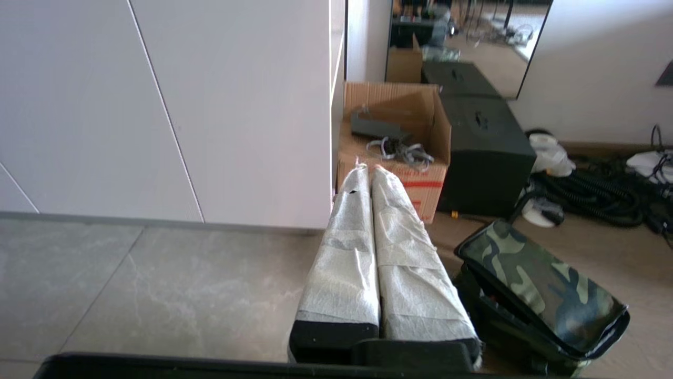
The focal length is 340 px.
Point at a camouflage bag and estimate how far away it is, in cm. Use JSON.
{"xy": [545, 315], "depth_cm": 66.8}
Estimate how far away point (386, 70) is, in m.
1.228
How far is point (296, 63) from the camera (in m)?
0.626
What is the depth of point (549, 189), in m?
1.161
